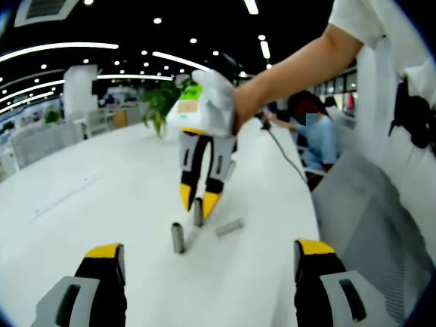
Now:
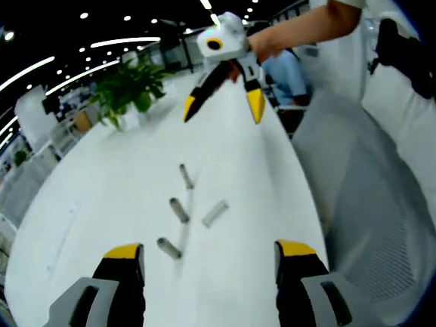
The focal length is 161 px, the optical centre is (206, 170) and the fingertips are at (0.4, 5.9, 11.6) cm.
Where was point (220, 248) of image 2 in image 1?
[225, 257]
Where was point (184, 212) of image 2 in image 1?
[202, 216]
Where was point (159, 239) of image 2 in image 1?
[174, 223]
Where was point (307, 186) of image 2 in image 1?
[315, 223]
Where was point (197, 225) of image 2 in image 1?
[209, 232]
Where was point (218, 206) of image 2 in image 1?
[234, 223]
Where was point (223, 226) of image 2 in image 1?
[235, 241]
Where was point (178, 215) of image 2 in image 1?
[195, 217]
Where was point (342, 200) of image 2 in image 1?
[349, 247]
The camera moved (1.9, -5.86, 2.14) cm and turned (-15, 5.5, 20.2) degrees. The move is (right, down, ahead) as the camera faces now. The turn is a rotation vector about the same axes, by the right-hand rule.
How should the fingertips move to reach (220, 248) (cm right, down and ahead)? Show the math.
Same point in image 1: (225, 257)
Lens distortion: large, but it mostly cancels out here
With the camera's turn undone = (225, 257) rotated by (15, -5.5, -20.2) degrees = (228, 201)
Parallax in y = 201 - 248 = -47 px
Pixels from centre = 201 - 170 = 31 px
Depth = (focal length * move down - pixels from centre * move ahead) / parallax = (161 * (-5.86) - 31 * 2.14) / (-47) = (-943.46 - 66.34) / (-47) = -1009.8 / (-47) = 21.5 cm
Right of the camera ≈ 2.0 cm
Down from the camera ≈ 11.5 cm
From the fingertips = (right, down, depth) - fingertips = (2.0, 11.5, 21.5) - (0.4, 5.9, 11.6) = (1.6, 5.6, 9.9) cm
Between the fingers? no
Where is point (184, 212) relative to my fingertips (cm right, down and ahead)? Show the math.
Same point in image 1: (202, 216)
Lens distortion: small
With the camera's turn undone = (202, 216) rotated by (15, -5.5, -20.2) degrees = (196, 175)
Parallax in y = 175 - 212 = -37 px
Pixels from centre = 175 - 170 = 5 px
Depth = (focal length * move down - pixels from centre * move ahead) / parallax = (161 * (-5.86) - 5 * 2.14) / (-37) = (-943.46 - 10.7) / (-37) = -954.16 / (-37) = 25.8 cm
Right of the camera ≈ -3.6 cm
Down from the camera ≈ 7.0 cm
From the fingertips = (right, down, depth) - fingertips = (-3.6, 7.0, 25.8) - (0.4, 5.9, 11.6) = (-4.0, 1.1, 14.2) cm
Between the fingers? no
